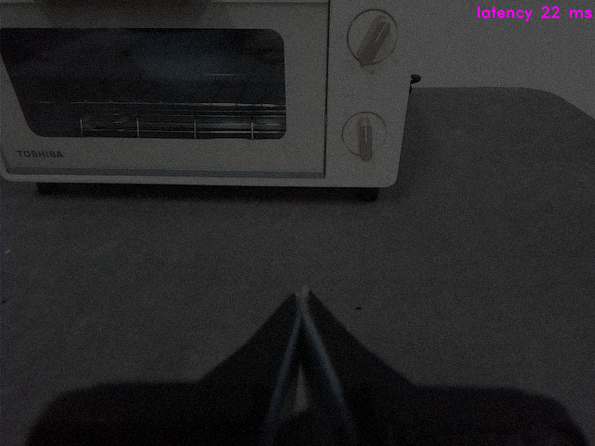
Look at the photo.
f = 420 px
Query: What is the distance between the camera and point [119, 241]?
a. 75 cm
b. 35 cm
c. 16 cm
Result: b. 35 cm
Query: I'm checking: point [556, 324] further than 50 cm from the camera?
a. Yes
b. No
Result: b. No
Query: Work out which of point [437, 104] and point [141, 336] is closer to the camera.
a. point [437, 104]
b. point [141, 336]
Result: b. point [141, 336]
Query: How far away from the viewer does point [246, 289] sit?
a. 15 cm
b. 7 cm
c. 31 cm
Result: c. 31 cm
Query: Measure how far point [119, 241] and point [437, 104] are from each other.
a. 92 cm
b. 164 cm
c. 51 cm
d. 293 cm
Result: c. 51 cm
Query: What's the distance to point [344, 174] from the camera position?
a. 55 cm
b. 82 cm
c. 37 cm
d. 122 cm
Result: c. 37 cm
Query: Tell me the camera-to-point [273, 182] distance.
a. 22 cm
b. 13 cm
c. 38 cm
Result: c. 38 cm
